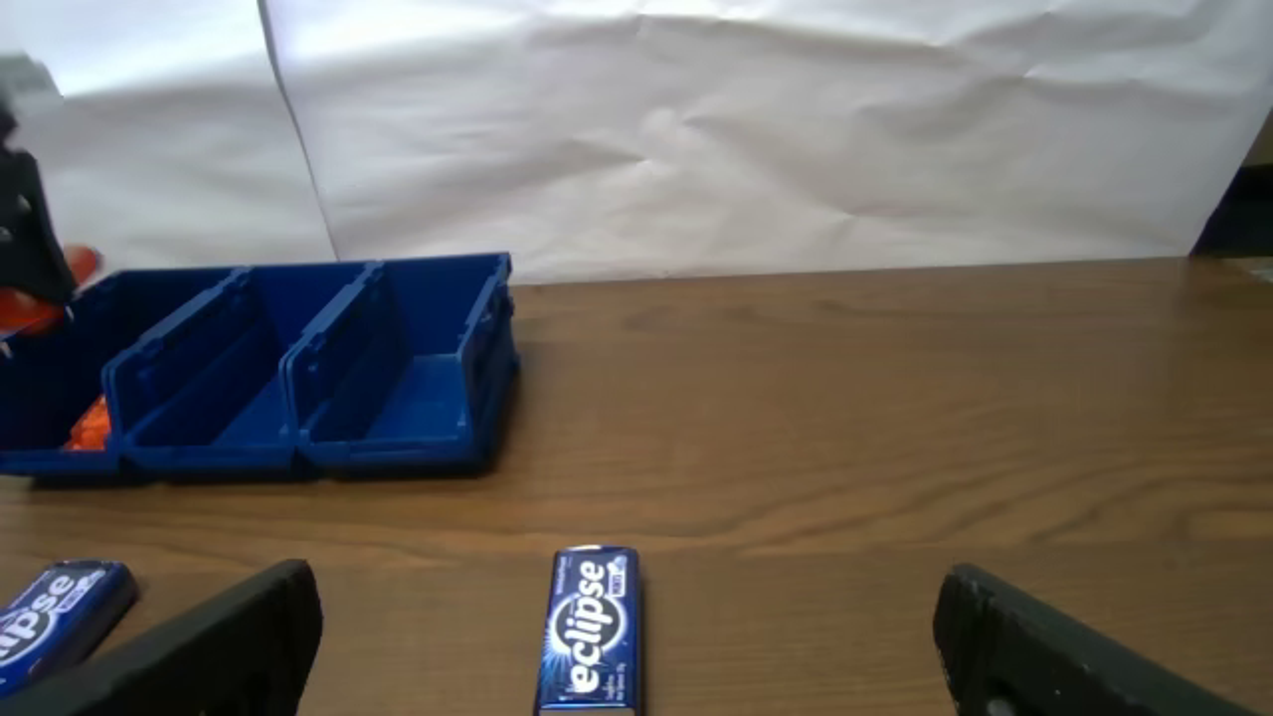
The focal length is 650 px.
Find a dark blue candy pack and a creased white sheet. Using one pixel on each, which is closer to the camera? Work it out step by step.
Dark blue candy pack: at (589, 665), depth ~ 24.3 cm
Creased white sheet: at (673, 138), depth ~ 53.4 cm
Comparison: 24.3 < 53.4
Closer to the camera: dark blue candy pack
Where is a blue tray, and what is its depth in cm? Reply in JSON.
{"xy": [329, 388], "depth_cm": 37.8}
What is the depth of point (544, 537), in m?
0.338
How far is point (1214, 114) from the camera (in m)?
0.530
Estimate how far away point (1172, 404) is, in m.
0.410
